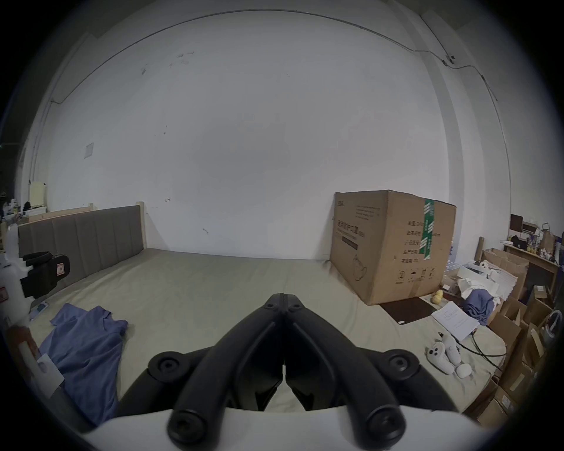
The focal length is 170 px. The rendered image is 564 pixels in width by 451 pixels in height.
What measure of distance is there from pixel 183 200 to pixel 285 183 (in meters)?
0.764

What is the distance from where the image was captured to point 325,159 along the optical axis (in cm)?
111.4

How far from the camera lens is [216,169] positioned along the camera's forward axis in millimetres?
1081

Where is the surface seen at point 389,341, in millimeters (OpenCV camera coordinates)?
(358, 383, 390)

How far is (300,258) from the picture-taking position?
1.222 meters

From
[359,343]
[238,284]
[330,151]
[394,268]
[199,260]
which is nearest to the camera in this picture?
[359,343]

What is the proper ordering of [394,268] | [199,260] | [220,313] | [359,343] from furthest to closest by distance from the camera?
[199,260], [394,268], [220,313], [359,343]

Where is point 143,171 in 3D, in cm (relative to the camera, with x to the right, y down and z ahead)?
(-114.7, -45.3, 102.7)

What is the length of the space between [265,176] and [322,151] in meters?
0.451

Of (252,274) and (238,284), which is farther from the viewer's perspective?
(252,274)

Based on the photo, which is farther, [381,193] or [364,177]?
[364,177]

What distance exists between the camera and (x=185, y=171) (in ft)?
3.492

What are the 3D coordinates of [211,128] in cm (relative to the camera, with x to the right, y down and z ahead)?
(-51.7, -71.6, 102.4)

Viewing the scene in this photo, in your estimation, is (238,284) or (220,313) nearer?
(220,313)

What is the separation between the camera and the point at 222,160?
3.522 ft

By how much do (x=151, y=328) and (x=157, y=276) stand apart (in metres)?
0.417

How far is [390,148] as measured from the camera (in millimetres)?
1111

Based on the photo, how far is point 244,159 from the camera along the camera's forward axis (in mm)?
1082

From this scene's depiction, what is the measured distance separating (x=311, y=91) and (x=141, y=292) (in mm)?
1658

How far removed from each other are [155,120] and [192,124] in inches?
16.39

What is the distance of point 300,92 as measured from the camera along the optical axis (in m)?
1.009

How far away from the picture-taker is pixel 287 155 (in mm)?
1096

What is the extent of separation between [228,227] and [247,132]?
2.265 feet
